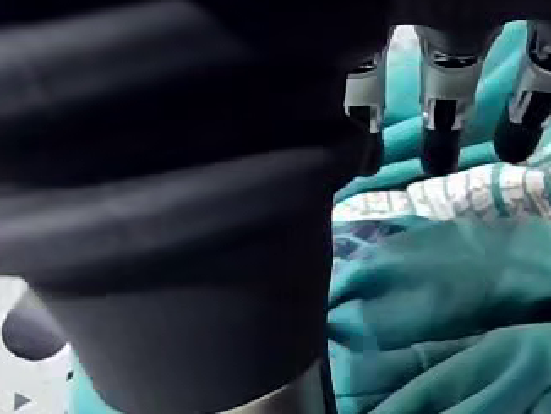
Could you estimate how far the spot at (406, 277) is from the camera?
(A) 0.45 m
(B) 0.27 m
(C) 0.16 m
C
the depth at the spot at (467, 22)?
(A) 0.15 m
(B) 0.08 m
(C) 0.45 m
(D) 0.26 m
B
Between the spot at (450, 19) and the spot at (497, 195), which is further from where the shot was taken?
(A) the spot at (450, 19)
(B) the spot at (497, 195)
B
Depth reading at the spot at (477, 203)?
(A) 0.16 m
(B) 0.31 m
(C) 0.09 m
A
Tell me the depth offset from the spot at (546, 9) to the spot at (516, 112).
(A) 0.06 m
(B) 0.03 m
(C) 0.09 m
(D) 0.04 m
A
